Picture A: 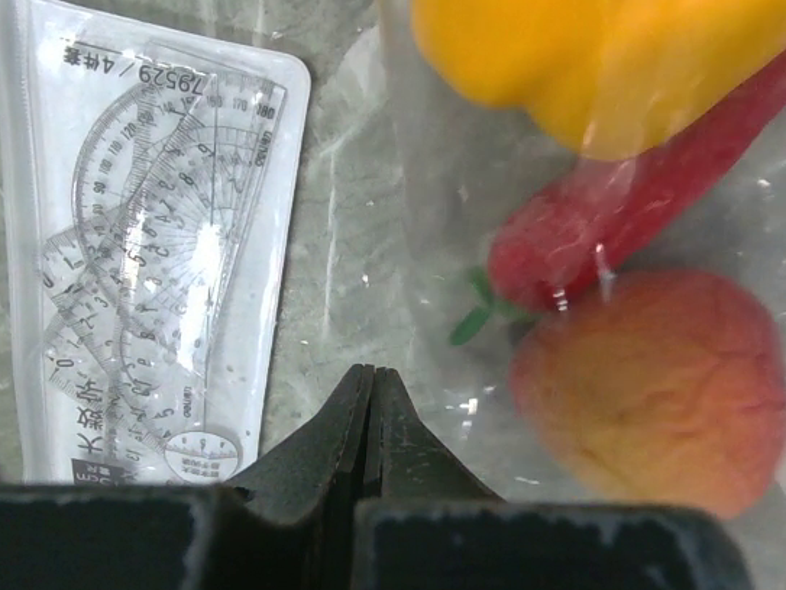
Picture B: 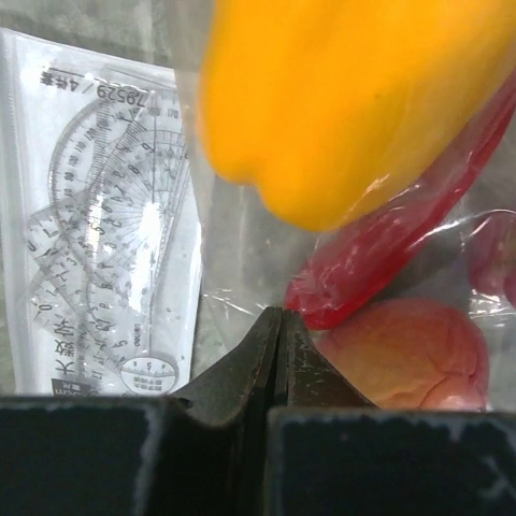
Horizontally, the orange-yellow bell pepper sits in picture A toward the right.
